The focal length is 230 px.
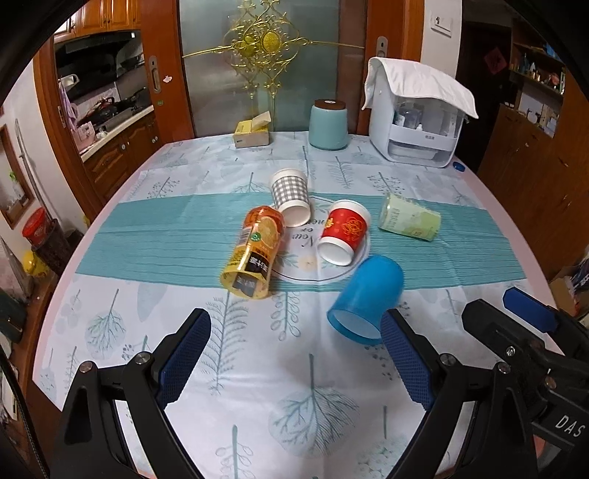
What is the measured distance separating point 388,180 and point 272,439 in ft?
1.791

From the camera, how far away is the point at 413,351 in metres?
0.075

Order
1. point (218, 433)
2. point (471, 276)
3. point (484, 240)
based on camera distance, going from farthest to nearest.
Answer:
point (484, 240), point (471, 276), point (218, 433)

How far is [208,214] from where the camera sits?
40.9cm

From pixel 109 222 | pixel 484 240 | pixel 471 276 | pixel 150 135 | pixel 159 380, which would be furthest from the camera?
pixel 150 135

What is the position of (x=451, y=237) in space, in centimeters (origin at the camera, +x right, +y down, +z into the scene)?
(31.5, -2.6, 37.2)

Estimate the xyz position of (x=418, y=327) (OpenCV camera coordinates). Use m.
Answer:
(0.170, 0.105, 0.261)

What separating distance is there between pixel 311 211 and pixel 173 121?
66.8 centimetres

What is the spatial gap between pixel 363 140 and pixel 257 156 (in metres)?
0.354

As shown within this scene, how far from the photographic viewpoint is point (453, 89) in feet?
1.205

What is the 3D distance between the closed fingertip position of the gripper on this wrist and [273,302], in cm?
16.8

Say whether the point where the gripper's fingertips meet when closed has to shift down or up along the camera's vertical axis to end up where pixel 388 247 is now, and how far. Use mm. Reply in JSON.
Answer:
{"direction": "up", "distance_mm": 39}

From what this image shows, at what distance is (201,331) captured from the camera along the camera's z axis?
0.336 ft

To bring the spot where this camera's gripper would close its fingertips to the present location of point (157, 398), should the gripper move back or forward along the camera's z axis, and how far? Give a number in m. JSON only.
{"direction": "back", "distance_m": 0.076}

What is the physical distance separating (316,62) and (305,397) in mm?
837

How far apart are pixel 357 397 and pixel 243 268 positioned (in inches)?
7.82

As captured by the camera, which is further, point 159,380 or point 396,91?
point 396,91

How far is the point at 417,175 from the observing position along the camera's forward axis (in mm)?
521

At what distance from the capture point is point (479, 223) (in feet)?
1.318

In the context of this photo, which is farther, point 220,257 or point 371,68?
point 371,68

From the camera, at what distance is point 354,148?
60.7 centimetres

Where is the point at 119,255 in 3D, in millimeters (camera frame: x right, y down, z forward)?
(-334, 10, 343)

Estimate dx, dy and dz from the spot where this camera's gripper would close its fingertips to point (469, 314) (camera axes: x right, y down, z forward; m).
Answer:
(0.094, -0.001, -0.041)

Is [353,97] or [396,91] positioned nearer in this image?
[396,91]

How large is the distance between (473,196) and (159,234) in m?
0.781

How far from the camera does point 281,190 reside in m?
0.364

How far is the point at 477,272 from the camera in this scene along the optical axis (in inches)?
12.42
